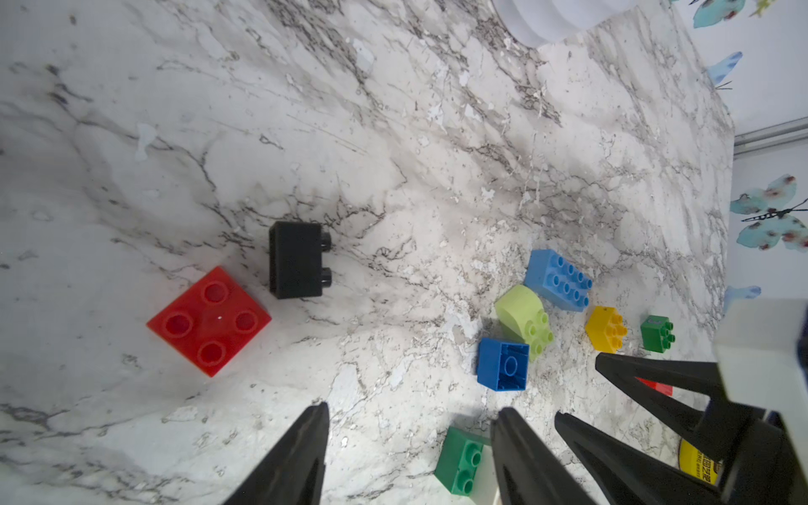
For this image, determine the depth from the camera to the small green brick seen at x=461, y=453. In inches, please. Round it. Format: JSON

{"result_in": 7}

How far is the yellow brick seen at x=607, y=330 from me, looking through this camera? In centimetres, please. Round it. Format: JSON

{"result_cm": 29}

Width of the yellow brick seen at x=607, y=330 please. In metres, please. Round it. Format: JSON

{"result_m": 0.04}

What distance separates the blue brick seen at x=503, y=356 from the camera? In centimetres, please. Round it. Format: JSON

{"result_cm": 21}

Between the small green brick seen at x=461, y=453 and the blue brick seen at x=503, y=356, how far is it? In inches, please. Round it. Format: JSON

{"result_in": 3}

